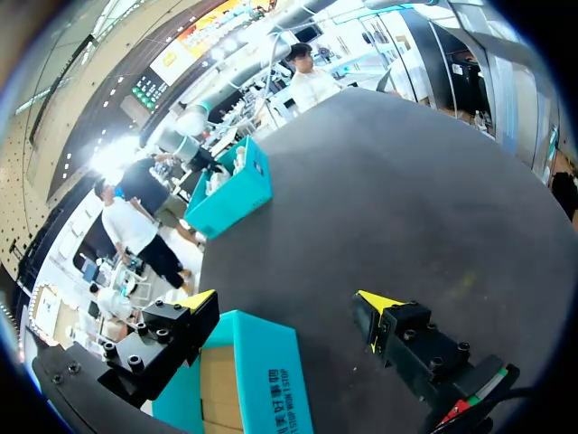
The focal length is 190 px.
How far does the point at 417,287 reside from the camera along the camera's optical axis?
0.757 feet

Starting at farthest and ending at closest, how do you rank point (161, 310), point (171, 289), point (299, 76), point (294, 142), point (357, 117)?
1. point (171, 289)
2. point (299, 76)
3. point (294, 142)
4. point (357, 117)
5. point (161, 310)

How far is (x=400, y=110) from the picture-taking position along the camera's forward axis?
0.502m

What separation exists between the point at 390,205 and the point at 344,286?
0.604 feet

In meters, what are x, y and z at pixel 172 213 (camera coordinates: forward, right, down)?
(2.086, -1.438, -0.097)

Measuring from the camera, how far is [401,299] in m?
0.236

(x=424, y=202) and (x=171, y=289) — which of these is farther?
(x=171, y=289)

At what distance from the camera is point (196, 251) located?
8.389 ft

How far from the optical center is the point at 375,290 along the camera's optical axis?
27.2 centimetres

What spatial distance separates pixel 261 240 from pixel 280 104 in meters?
1.979

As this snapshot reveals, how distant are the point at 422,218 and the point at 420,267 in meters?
0.095

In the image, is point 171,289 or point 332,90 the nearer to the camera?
point 332,90

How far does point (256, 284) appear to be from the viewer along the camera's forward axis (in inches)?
16.85

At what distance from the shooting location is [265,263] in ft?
1.486

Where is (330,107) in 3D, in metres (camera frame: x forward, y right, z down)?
(0.848, 0.224, -0.593)

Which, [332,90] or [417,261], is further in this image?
[332,90]

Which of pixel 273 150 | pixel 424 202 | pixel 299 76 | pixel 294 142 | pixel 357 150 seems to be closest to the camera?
pixel 424 202

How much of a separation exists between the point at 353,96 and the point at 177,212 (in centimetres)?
224.2

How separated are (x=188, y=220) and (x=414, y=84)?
2332 mm

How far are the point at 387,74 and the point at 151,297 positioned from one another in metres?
4.458

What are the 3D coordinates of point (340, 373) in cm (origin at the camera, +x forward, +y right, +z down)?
(21.4, 8.2, 23.2)

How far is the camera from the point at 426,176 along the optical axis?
32.4 cm

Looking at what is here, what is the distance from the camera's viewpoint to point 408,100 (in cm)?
51.3
